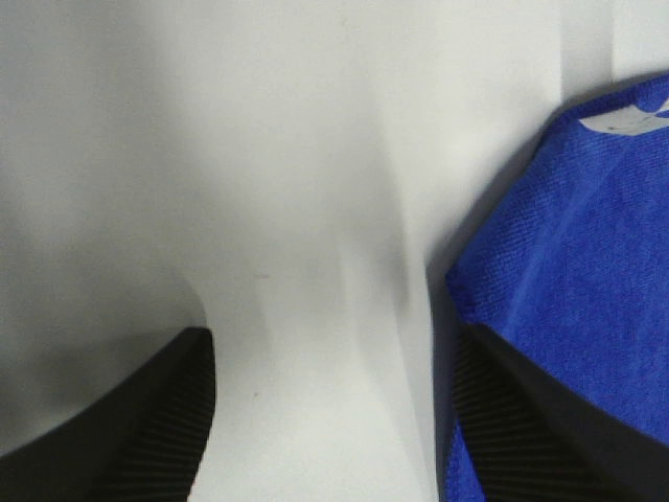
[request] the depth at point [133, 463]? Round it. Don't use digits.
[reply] seven centimetres
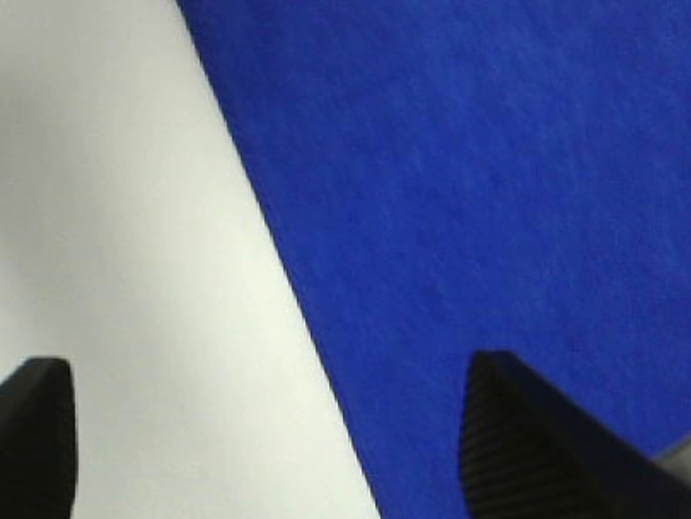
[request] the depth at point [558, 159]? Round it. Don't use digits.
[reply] thirty-one centimetres
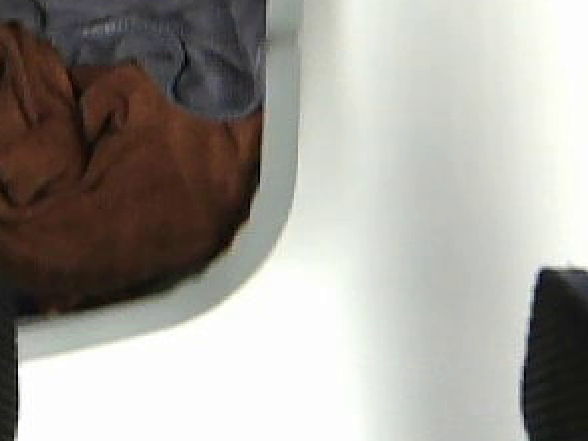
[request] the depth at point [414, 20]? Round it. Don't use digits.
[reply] forty-six centimetres
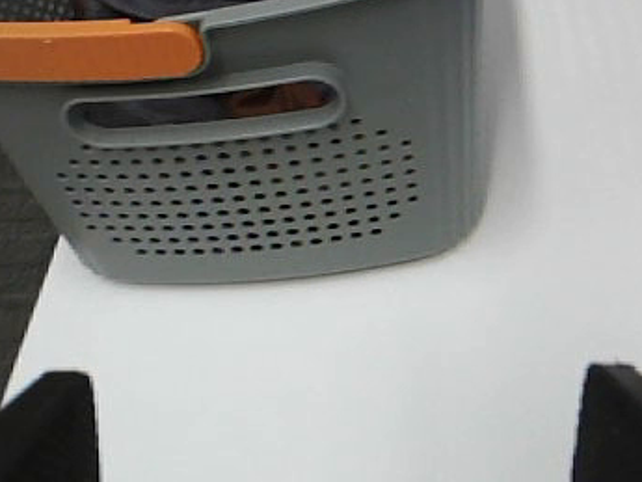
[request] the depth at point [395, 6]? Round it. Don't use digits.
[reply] thirty-five centimetres
